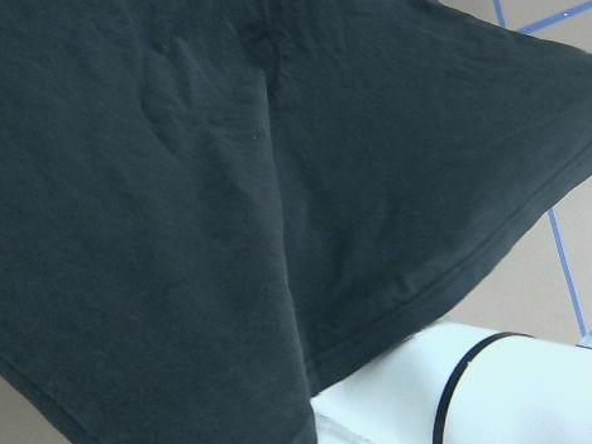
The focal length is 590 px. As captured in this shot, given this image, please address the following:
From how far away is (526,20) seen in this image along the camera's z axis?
2.288ft

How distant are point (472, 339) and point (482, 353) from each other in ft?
0.063

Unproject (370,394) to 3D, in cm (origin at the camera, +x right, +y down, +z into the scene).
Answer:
(4.0, 9.4, 32.6)

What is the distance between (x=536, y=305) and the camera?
69.7 cm

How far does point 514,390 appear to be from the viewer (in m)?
0.278

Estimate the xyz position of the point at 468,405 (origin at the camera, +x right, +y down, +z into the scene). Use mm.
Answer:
(82, 87, 286)

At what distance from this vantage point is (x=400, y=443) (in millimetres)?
311

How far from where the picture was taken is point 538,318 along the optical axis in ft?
2.281

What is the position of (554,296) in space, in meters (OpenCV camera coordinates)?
(0.304, 0.088, 0.713)

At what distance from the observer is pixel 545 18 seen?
2.341 ft

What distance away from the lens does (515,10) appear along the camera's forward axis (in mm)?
687

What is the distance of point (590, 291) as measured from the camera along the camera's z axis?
743 mm

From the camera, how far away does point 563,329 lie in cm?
71.8
